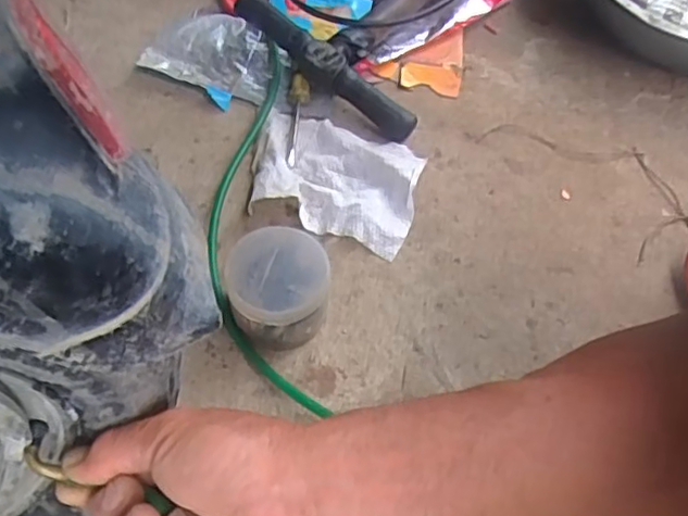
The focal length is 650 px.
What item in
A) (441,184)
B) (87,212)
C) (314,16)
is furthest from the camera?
(314,16)

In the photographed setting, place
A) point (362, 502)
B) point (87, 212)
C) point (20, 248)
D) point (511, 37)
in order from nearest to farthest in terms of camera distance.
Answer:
point (20, 248)
point (87, 212)
point (362, 502)
point (511, 37)

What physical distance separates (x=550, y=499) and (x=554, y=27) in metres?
0.745

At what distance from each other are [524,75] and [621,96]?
4.69 inches

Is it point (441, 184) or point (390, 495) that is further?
point (441, 184)

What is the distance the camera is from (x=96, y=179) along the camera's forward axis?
0.658ft

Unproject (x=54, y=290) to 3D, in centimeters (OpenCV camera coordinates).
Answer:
(-8.5, 1.0, 19.0)

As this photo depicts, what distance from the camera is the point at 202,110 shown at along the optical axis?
712mm

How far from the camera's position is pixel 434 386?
551mm

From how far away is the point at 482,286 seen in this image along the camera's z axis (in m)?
0.608

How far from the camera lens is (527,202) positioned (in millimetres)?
673

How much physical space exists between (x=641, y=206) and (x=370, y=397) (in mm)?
367

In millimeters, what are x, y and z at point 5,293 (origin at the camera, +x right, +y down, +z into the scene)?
(-94, 10, 180)

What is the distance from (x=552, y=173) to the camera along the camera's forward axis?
70.4 centimetres

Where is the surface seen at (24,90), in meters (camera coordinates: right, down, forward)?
(-0.082, -0.043, 0.166)

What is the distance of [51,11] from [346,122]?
16.38 inches

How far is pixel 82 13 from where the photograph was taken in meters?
0.802

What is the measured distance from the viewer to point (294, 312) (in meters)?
0.503

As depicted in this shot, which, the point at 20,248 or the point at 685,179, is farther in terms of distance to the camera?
the point at 685,179

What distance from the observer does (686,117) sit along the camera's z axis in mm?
788

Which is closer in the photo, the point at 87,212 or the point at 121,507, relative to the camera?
the point at 87,212

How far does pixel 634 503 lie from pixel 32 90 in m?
0.290

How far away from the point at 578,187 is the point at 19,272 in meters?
0.619
